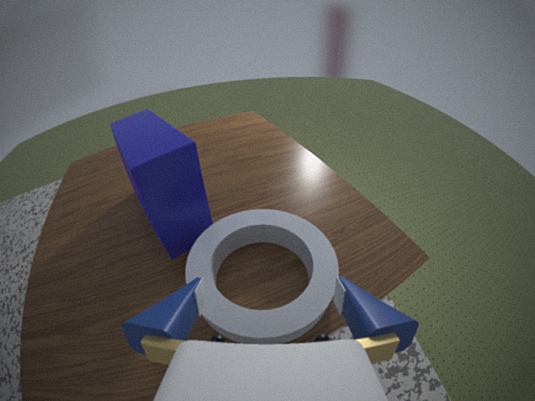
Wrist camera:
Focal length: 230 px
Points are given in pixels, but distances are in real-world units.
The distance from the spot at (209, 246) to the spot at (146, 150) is 8.6cm.
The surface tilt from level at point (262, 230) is 90°.
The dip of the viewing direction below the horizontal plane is 41°.
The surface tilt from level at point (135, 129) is 0°.
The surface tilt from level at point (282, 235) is 90°.
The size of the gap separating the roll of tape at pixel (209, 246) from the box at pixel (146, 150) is 0.8cm.
